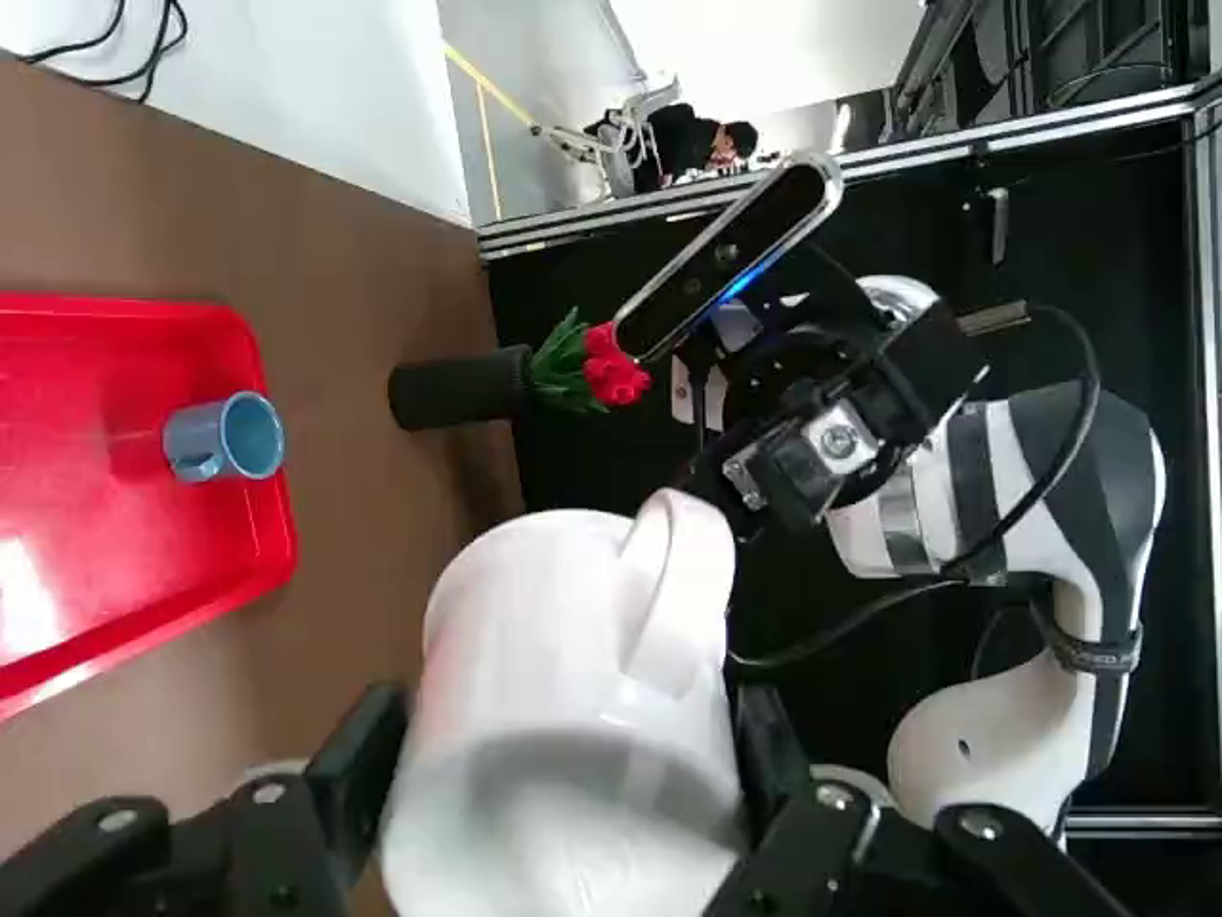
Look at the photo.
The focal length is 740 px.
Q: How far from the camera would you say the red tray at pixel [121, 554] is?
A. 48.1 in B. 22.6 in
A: B
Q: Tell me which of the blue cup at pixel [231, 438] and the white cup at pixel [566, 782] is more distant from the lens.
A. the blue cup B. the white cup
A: A
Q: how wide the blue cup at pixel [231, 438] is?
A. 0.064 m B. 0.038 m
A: A
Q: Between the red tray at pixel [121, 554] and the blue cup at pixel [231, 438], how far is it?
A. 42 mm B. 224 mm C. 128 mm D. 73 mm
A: C
